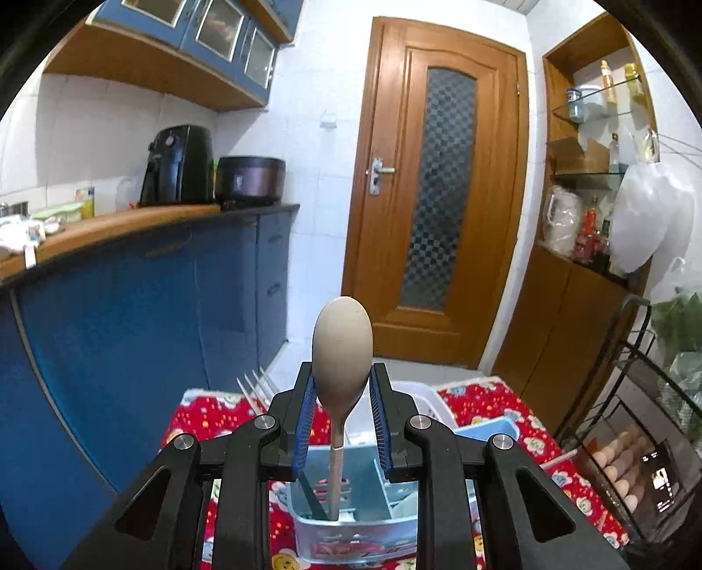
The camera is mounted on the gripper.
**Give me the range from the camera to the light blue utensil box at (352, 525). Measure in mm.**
Maybe 117 millimetres.

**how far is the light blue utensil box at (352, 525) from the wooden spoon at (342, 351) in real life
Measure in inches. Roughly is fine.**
Estimated: 4 inches.

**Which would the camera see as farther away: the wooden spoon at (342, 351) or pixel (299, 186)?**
Pixel (299, 186), I'd say.

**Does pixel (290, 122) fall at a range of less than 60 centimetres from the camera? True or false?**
False

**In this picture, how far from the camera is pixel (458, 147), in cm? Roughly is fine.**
The camera is 107 centimetres from pixel (458, 147).

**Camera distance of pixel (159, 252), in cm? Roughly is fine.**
Estimated at 47 centimetres.

